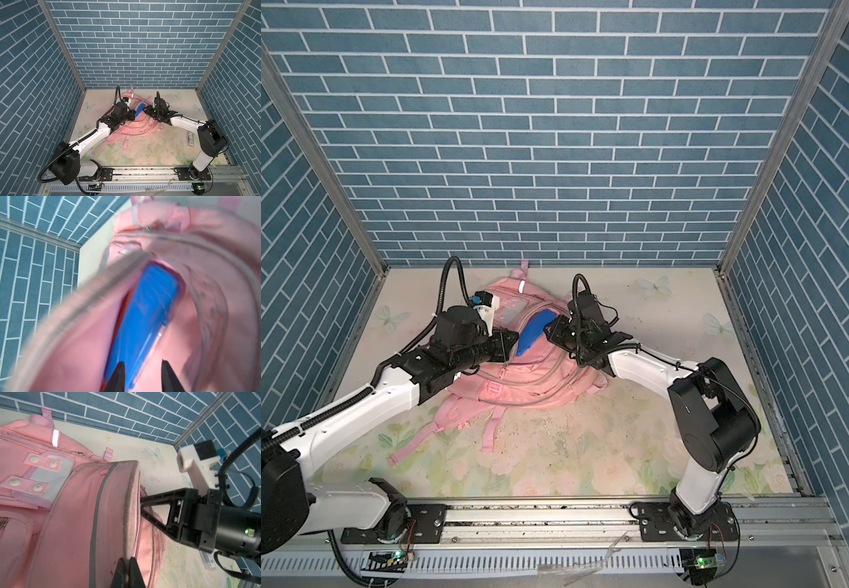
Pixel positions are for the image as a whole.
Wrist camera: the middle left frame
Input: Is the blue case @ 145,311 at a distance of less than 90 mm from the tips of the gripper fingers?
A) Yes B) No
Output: A) Yes
